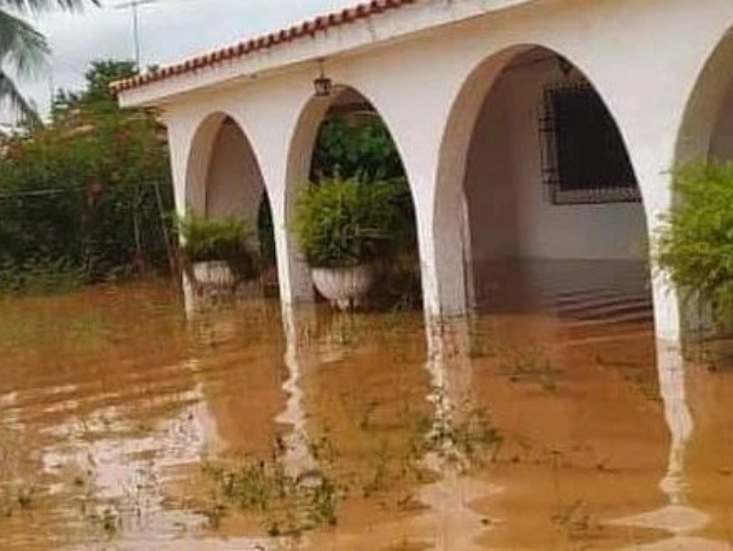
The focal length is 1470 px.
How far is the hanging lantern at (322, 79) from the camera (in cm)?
1405.1
